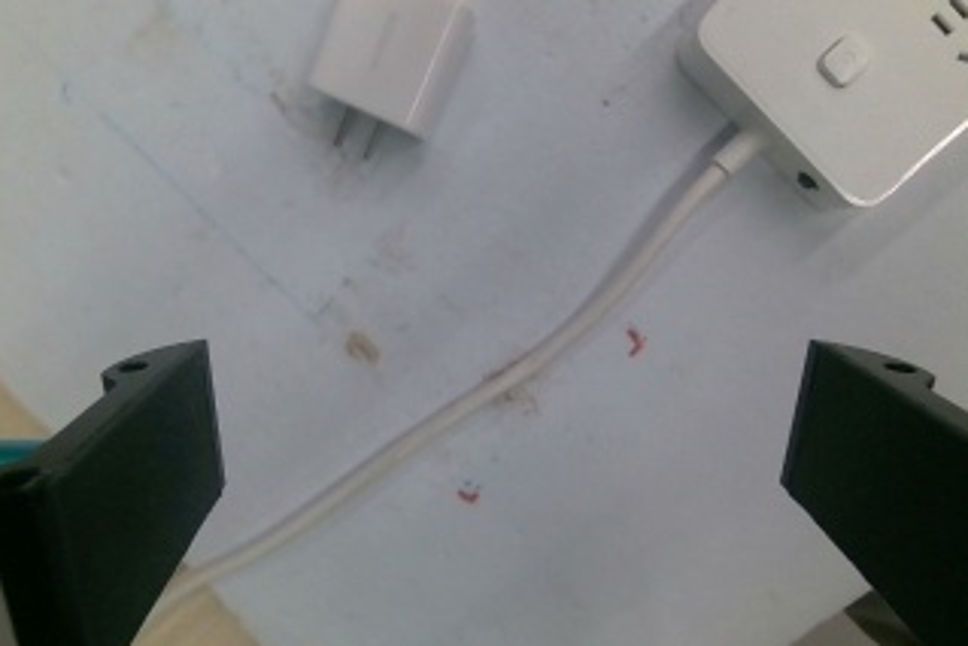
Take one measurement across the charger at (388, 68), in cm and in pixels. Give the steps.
Physical span ≈ 4.6 cm
Opposite edges: (324, 45), (446, 90)
Apparent span = √((446 - 324)² + (90 - 45)²) = 130 px
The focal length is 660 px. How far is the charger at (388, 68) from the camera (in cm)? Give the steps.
Depth = focal length × physical span / apparent span = 660 × 4.6 / 130 = 23.4 cm
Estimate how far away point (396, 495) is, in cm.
29.0
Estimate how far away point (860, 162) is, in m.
0.213
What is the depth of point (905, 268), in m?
0.243
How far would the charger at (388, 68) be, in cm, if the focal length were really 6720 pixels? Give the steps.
Depth = focal length × physical span / apparent span = 6720 × 4.6 / 130 = 237.8 cm
